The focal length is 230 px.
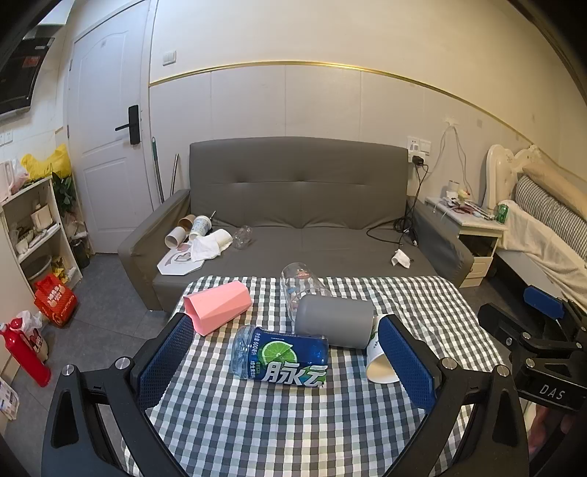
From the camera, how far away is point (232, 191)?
1089 mm

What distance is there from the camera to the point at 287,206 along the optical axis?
110.3cm

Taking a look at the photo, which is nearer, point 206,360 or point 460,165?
point 206,360

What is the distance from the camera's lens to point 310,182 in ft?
3.489

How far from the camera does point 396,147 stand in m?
0.993

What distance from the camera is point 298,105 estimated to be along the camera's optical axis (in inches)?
38.67

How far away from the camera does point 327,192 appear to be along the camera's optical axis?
1075 mm

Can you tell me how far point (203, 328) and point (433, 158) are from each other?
1446 mm

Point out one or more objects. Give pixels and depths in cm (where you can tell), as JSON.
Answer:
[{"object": "checked table", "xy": [294, 422], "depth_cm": 20.9}, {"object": "shelf", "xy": [33, 228]}, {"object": "blue lime bottle", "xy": [283, 358], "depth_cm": 22.8}, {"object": "grey sofa", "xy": [294, 206], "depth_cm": 110.1}, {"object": "grey cup", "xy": [334, 321], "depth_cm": 27.9}, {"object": "pink faceted cup", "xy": [218, 306], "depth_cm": 31.1}]

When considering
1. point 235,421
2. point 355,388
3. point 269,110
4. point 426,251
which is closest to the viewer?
point 235,421

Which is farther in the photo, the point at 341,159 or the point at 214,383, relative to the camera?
the point at 341,159

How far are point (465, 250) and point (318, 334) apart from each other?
0.804 metres

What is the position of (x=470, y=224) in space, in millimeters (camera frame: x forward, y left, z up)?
(868, -954, 141)

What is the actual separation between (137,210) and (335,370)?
1.549 meters

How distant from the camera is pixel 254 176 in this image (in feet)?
3.491

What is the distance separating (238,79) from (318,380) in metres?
1.276

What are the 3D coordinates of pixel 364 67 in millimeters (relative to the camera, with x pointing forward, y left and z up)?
(842, -422, 976)

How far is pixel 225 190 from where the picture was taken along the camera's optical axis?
3.576 feet
